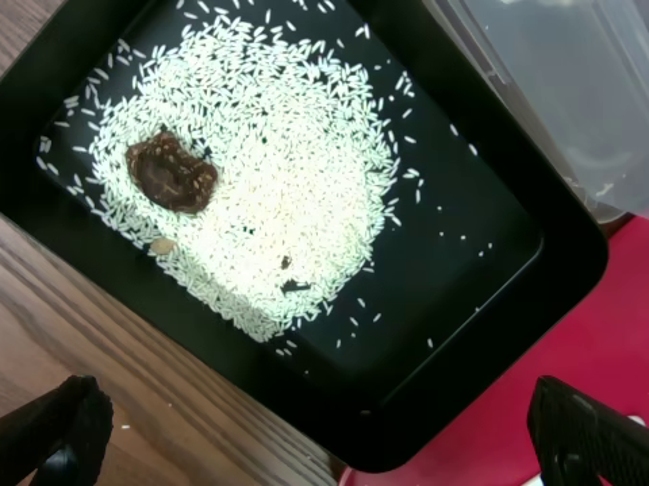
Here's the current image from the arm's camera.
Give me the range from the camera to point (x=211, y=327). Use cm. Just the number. 24.2
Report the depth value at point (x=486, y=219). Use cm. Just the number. 25.7
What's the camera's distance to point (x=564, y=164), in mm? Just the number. 247
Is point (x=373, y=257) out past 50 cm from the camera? no
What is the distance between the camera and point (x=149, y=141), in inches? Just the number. 8.6
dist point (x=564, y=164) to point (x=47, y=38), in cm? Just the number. 25.6
